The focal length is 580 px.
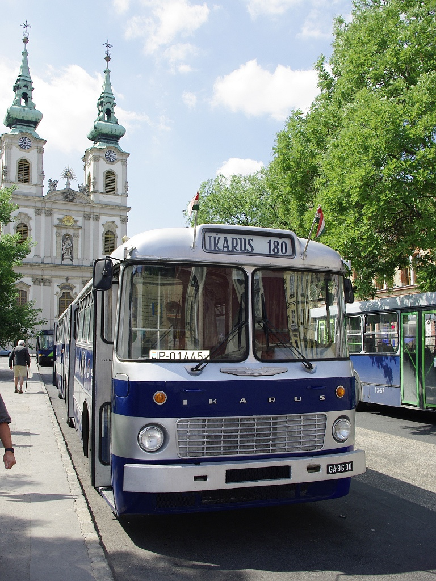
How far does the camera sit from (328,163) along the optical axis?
588 inches

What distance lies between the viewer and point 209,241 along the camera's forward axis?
5188 millimetres

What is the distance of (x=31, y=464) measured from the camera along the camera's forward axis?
311 inches

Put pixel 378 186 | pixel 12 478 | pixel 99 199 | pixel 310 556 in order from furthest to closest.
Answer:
1. pixel 99 199
2. pixel 378 186
3. pixel 12 478
4. pixel 310 556

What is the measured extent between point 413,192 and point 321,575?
10.3 meters

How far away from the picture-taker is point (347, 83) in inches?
643

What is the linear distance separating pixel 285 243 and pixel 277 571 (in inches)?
111

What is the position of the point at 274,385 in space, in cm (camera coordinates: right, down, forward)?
(48, 81, 493)

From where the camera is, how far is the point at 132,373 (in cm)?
476

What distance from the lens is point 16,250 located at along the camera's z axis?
93.3 ft

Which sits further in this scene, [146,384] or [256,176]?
[256,176]

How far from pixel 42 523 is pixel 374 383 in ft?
34.6

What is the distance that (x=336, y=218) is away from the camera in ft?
46.4

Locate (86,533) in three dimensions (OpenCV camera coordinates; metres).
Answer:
(-1.16, 2.14, 5.05)

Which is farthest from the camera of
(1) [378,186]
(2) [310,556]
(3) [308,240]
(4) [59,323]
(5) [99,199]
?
(5) [99,199]

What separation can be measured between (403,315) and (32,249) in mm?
61459

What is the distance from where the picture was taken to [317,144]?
1834 centimetres

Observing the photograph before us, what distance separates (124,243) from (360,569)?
11.1 ft

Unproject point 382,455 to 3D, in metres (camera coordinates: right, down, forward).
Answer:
(2.54, 2.55, 8.91)

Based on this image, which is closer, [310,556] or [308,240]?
[310,556]

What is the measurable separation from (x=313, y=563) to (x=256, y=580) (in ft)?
1.83

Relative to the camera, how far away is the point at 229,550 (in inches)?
188

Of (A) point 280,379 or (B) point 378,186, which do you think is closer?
(A) point 280,379
